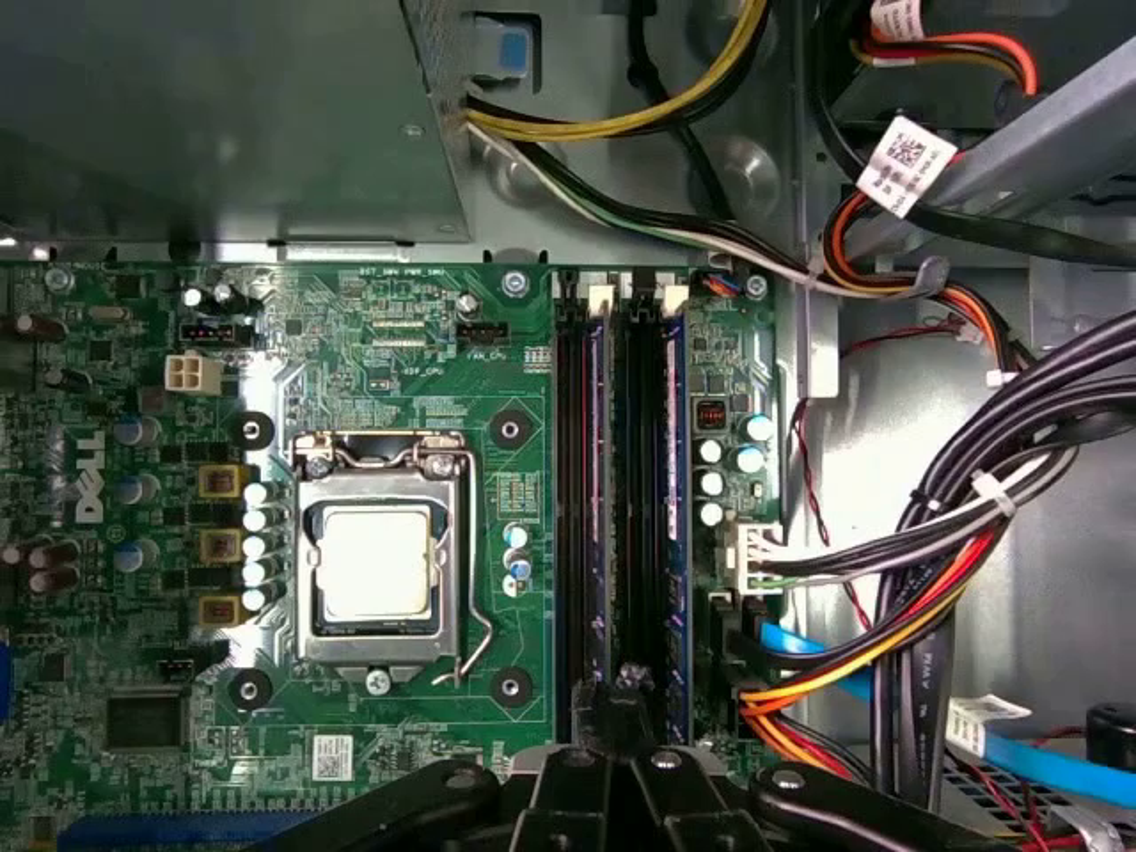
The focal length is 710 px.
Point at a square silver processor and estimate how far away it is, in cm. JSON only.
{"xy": [377, 549], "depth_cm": 20.0}
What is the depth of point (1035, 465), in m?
0.159
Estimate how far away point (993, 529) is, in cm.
15.9
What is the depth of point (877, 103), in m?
0.210
